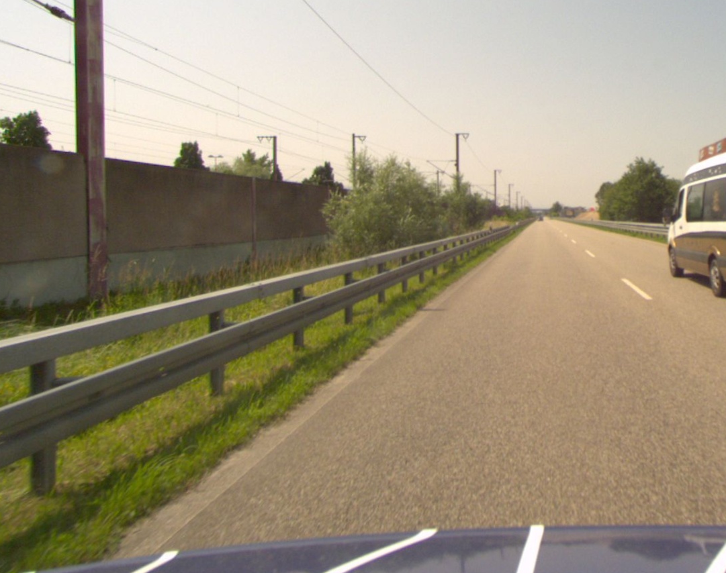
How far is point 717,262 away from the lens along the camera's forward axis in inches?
368

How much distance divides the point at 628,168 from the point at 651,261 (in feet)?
165

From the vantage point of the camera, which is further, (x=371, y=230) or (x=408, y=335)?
(x=371, y=230)

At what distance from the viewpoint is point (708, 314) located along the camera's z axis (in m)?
8.52

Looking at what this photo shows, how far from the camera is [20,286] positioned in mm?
13940

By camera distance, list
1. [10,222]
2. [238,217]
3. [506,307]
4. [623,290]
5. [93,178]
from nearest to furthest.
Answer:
[506,307]
[623,290]
[10,222]
[93,178]
[238,217]

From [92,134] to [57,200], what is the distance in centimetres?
169

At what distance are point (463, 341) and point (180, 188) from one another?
12324mm

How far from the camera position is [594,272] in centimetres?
1565

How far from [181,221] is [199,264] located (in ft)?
4.74

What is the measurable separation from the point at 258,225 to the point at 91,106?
829 centimetres

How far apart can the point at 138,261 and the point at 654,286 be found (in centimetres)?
1237

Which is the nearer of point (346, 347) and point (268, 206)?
point (346, 347)

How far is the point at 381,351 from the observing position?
8199 mm

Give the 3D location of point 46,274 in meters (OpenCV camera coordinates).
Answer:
(-5.86, -0.33, 14.49)

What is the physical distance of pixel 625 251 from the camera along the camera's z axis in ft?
74.6

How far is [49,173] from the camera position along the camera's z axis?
47.2 ft

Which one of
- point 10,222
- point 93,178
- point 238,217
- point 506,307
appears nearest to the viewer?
point 506,307

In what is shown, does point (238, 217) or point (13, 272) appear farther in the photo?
point (238, 217)

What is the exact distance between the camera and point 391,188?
935 inches

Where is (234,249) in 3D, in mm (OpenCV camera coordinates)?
(-3670, -1239, 21482)

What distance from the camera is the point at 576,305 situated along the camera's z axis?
34.4 feet

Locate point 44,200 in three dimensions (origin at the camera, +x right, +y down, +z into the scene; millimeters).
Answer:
(-5906, -1807, 14305)
